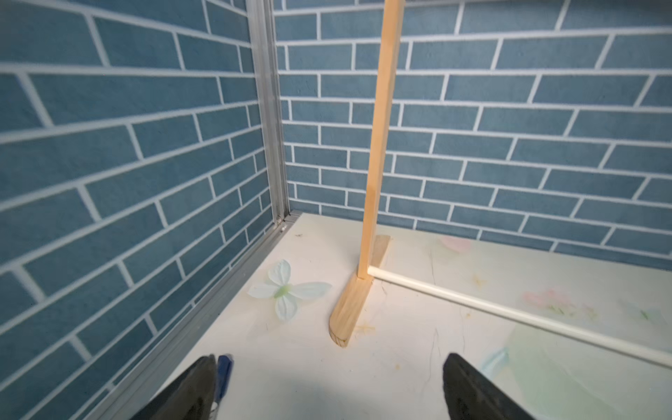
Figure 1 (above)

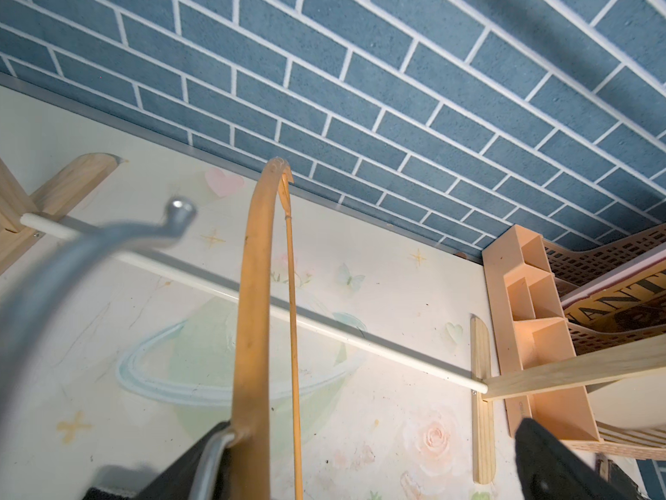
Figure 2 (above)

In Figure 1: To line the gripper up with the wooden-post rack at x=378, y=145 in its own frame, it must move 46 millimeters up.
